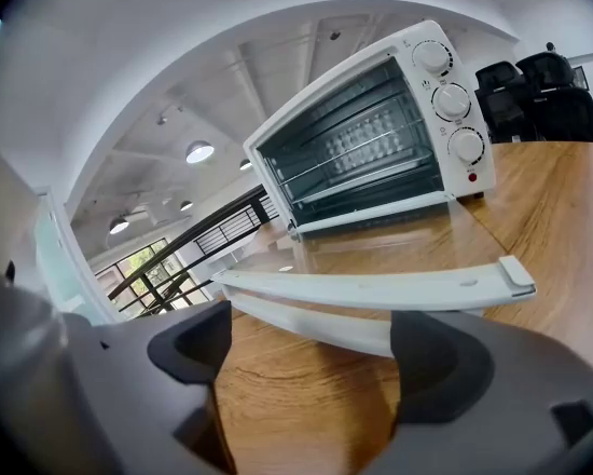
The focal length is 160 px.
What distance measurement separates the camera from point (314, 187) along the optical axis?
335 mm

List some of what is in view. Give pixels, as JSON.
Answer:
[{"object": "handle", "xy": [374, 290]}]

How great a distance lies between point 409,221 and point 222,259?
6.858 metres

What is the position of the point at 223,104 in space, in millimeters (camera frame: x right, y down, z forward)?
(-1853, -3219, 3145)

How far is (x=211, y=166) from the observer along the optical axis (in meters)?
5.539

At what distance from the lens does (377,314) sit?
12.9cm

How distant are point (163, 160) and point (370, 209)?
5360mm

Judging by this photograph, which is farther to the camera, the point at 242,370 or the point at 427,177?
the point at 427,177

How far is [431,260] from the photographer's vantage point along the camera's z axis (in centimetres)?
14.0

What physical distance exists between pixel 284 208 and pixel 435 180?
305 millimetres

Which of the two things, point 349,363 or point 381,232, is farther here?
point 381,232

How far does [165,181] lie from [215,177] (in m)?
1.810

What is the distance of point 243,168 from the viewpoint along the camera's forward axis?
195.54 inches

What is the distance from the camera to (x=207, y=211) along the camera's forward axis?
5992mm

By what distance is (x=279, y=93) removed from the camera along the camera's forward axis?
147.11 inches

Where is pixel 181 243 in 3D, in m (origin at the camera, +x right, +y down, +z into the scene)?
(-0.857, 0.055, 1.103)

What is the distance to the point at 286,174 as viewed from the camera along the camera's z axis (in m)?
0.373

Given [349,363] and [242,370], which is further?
[242,370]
